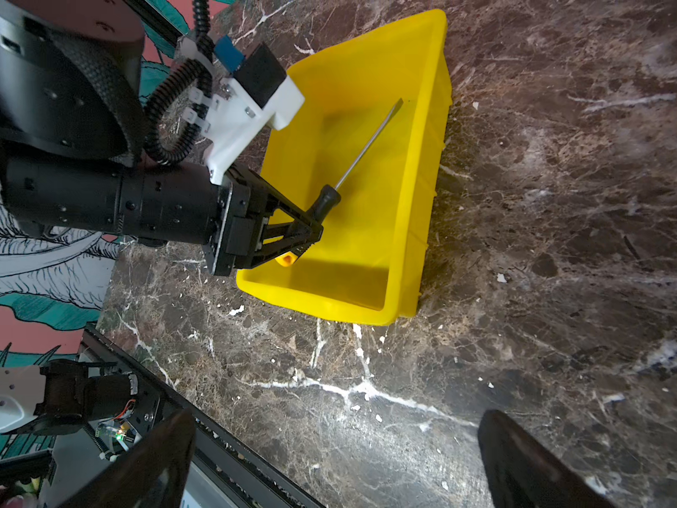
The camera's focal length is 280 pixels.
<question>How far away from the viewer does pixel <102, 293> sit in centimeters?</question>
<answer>68 cm</answer>
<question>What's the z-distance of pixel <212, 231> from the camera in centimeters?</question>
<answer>20 cm</answer>
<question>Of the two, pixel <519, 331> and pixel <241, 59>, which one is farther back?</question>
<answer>Pixel <519, 331></answer>
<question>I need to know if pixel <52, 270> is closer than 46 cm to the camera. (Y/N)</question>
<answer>N</answer>
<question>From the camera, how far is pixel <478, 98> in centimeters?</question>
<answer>27 cm</answer>
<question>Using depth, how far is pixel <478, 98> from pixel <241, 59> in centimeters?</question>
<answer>21 cm</answer>
